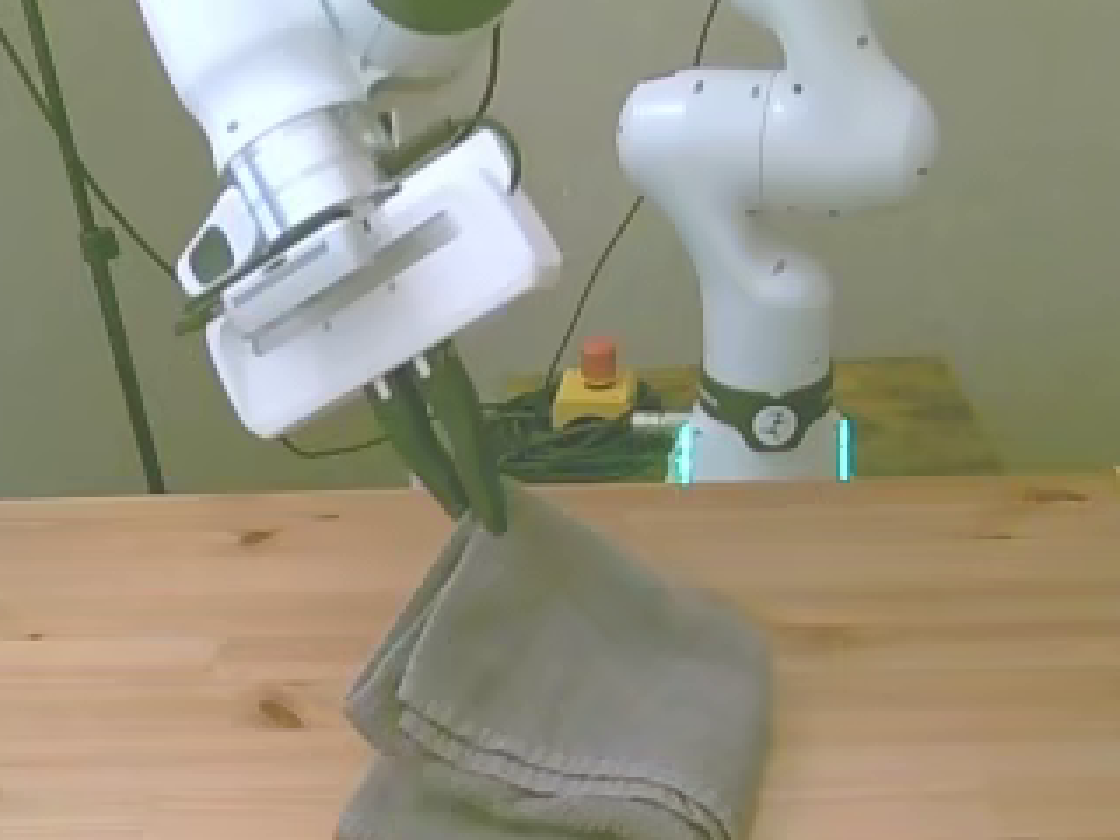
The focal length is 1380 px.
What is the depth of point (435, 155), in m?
0.684
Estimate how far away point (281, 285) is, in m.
0.720
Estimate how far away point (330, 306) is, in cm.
71.6
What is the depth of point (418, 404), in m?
0.721
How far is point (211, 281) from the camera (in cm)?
72.2
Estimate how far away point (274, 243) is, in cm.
69.9
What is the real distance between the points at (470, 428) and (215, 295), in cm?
15.2
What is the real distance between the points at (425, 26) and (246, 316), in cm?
17.7
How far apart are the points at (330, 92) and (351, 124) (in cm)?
1.8
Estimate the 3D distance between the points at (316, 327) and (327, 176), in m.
0.081
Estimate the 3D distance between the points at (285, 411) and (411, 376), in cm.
7.8
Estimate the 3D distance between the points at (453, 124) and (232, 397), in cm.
19.2
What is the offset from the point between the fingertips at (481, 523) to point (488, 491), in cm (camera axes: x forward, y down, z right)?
-0.3, -1.7, 0.4
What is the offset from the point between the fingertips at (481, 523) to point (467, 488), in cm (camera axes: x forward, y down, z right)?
-1.6, -1.8, -0.6
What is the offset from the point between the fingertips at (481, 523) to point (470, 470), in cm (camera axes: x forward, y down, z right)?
-1.6, -2.7, -0.5
